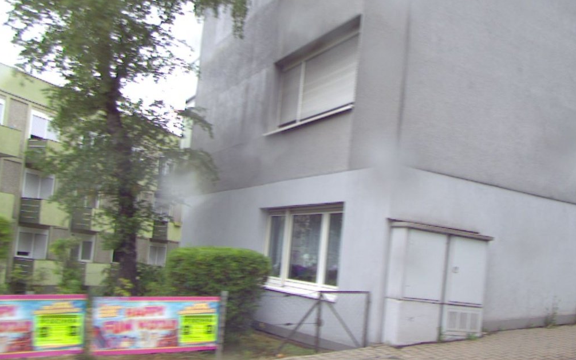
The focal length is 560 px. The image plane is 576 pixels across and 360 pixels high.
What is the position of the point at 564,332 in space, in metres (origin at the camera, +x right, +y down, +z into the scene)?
(4.16, 2.20, 8.27)

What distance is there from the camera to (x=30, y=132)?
27614 mm

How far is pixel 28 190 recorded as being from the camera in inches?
1087

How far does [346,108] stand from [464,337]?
367 cm

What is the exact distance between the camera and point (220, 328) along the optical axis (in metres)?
7.09

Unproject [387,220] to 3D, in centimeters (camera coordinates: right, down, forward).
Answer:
(134, 53, 760)

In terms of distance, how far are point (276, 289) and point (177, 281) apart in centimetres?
302

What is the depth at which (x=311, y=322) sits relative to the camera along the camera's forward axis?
872 centimetres

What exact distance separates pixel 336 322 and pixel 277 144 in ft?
12.3

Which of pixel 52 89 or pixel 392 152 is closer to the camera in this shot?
pixel 392 152

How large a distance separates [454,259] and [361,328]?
62.9 inches

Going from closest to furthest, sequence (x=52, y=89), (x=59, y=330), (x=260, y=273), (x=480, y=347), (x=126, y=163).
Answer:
(x=59, y=330)
(x=480, y=347)
(x=260, y=273)
(x=52, y=89)
(x=126, y=163)

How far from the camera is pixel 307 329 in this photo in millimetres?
8837

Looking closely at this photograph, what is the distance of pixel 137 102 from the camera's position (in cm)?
1343

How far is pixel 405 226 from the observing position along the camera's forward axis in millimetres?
7351

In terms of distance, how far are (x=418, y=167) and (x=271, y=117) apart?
4227mm

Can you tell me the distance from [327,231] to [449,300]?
8.09 feet

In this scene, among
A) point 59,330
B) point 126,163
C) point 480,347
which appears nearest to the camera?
point 59,330

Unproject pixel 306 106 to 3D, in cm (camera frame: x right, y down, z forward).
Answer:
(34, -125, 1029)

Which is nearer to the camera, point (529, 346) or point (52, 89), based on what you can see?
point (529, 346)

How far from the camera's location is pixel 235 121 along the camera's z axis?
41.4 feet

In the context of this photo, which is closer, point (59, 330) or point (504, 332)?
point (59, 330)

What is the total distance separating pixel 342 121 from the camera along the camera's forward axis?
28.8 feet
